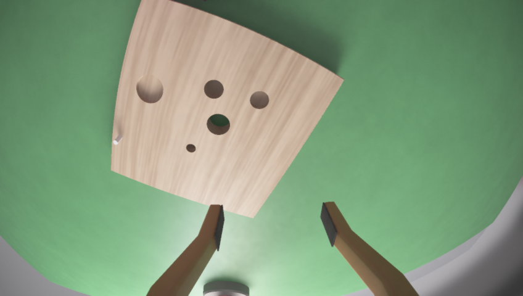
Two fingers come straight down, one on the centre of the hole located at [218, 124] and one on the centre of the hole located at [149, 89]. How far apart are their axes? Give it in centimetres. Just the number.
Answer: 5.8
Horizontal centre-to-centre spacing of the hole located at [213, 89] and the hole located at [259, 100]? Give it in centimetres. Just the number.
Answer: 3.3
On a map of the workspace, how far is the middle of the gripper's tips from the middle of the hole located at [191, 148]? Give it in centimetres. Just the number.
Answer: 6.5
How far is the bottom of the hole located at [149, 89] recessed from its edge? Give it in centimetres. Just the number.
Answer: 0.4
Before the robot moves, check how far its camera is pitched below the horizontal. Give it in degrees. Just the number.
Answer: 57
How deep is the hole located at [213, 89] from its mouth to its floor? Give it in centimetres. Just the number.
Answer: 1.1
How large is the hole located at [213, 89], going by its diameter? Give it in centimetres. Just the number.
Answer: 1.4
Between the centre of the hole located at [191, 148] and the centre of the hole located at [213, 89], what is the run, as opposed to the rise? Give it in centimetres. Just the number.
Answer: 5.2
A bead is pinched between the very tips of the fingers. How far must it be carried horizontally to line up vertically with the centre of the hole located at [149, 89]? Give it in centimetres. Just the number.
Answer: 11.2
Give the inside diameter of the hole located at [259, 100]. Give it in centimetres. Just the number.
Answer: 1.3
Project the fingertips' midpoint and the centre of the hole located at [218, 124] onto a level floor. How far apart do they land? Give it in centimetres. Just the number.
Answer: 5.5
